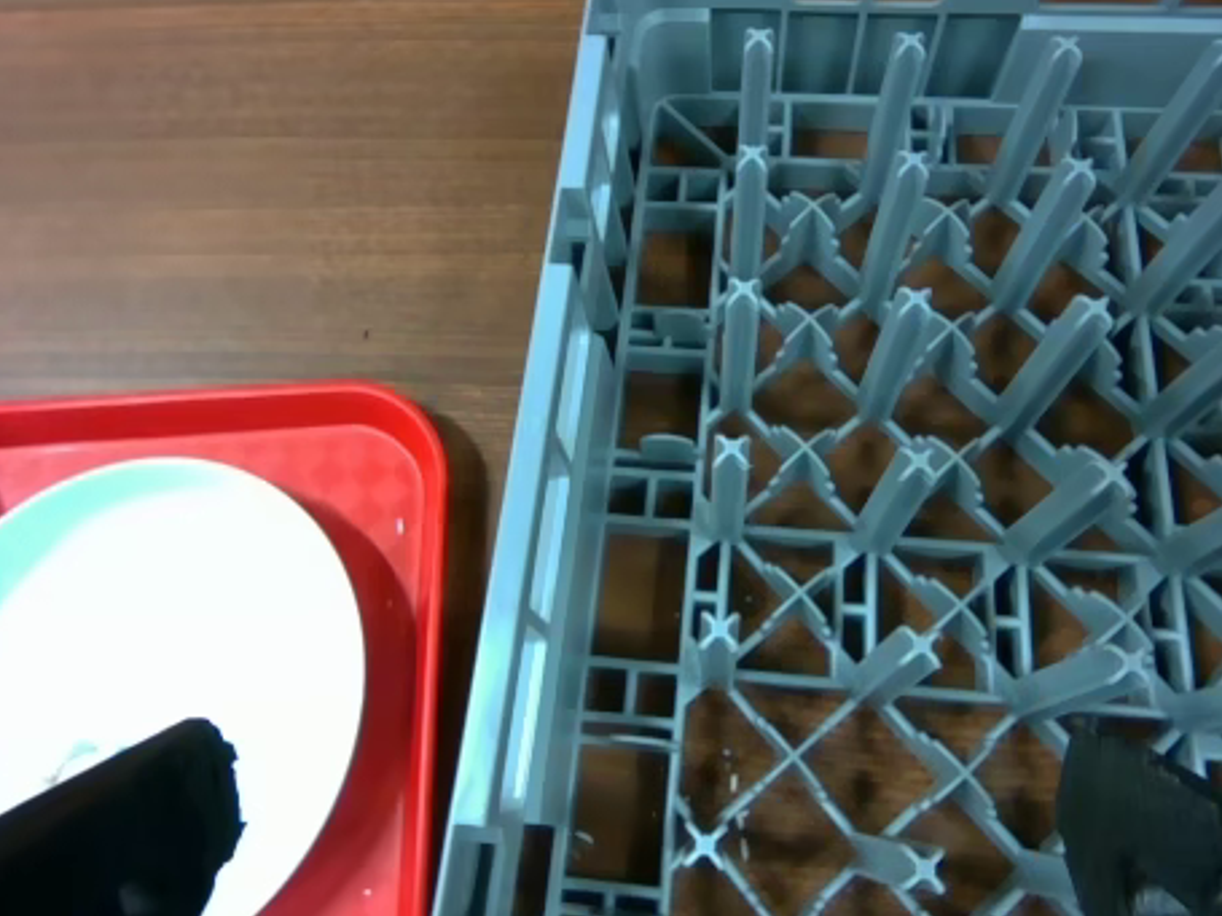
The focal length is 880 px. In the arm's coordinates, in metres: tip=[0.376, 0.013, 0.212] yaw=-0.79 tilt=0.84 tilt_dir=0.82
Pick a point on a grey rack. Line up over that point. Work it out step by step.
Grey rack: at (1003, 506)
Where the gripper would land: (675, 802)
Gap right in the picture ≈ 0.123 m
Gap up in the picture ≈ 0.102 m
Picture right, in the arm's axes = (cos(yaw), sin(yaw)) = (cos(-0.79), sin(-0.79)) = (0.704, -0.710)
Picture up, in the arm's axes = (-sin(yaw), cos(yaw)) = (0.710, 0.704)
Move = gap right × picture right + gap up × picture up = 0.123 × (0.704, -0.710) + 0.102 × (0.710, 0.704) = (0.159, -0.016) m
New position = tip + move = (0.376, 0.013) + (0.159, -0.016) = (0.535, -0.003) m
Distance to move = √(0.159² + (-0.016)²) = 0.160 m
Already lined up (within 0.02 m)? 0.160 ≥ 0.02, so no
